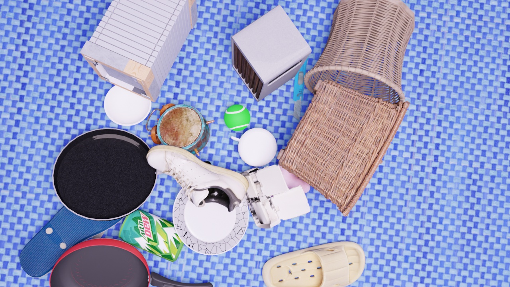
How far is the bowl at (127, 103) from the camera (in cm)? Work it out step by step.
Edges: (104, 98), (147, 116)
Physical size parallel to the image plane ≈ 11.4 cm
Size in pixels = √((147 − 104)² + (116 − 98)²) = 47 px
Focal length ≈ 370 px
Distance from the camera = focal length × physical size / size in pixels = 370 × 11.4 / 47 = 89.7 cm
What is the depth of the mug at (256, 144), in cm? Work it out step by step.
Edges: (239, 154), (275, 139)
Physical size parallel to the image plane ≈ 9.6 cm
Size in pixels = √((275 − 239)² + (154 − 139)²) = 39 px
Distance from the camera = focal length × physical size / size in pixels = 370 × 9.6 / 39 = 91.1 cm
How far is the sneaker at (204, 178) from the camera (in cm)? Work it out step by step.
Edges: (146, 157), (243, 199)
Physical size parallel to the image plane ≈ 23.6 cm
Size in pixels = √((243 − 146)² + (199 − 157)²) = 106 px
Distance from the camera = focal length × physical size / size in pixels = 370 × 23.6 / 106 = 82.4 cm
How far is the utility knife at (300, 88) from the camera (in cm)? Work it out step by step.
Edges: (307, 56), (298, 120)
Physical size parallel to the image plane ≈ 16.5 cm
Size in pixels = √((307 − 298)² + (120 − 56)²) = 65 px
Distance from the camera = focal length × physical size / size in pixels = 370 × 16.5 / 65 = 93.9 cm
